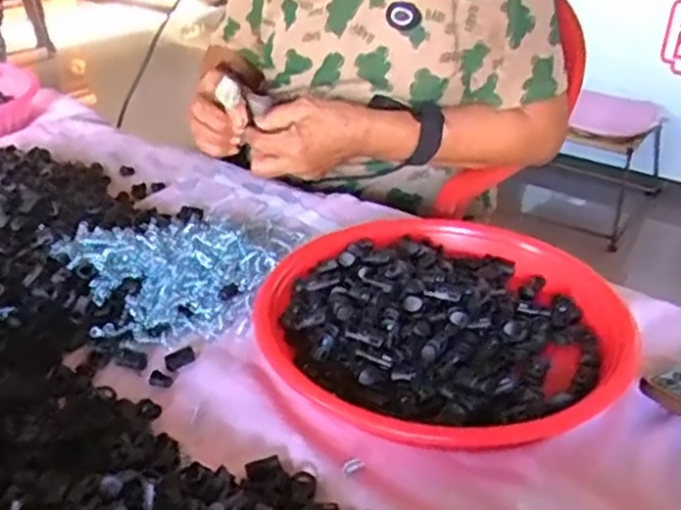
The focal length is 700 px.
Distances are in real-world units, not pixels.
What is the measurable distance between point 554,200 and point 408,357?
5.616ft

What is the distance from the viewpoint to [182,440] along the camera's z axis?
0.411 metres

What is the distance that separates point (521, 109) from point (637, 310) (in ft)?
0.954

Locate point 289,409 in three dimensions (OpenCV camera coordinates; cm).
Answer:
(-3.2, 9.6, 43.6)

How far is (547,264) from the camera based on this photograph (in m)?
0.556

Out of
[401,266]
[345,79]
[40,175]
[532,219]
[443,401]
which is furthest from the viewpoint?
[532,219]

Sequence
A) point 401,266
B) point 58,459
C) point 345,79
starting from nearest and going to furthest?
point 58,459 < point 401,266 < point 345,79

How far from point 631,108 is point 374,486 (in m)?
1.657

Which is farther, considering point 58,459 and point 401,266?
point 401,266

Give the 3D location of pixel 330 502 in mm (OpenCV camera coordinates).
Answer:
(-5, 131, 370)

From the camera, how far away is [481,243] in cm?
59.0

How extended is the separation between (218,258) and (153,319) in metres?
0.077

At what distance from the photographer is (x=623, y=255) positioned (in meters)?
1.751

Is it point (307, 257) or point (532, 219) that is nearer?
point (307, 257)

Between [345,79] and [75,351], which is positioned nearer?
[75,351]

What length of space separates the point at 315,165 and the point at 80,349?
0.308 metres

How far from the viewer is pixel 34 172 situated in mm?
636

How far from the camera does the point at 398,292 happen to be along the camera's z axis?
0.488 m

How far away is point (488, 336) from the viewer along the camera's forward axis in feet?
1.595

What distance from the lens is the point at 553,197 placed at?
2039mm

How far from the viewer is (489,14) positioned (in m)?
0.705

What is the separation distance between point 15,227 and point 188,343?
0.180m

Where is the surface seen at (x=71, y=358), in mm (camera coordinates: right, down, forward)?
(-181, 70, 469)
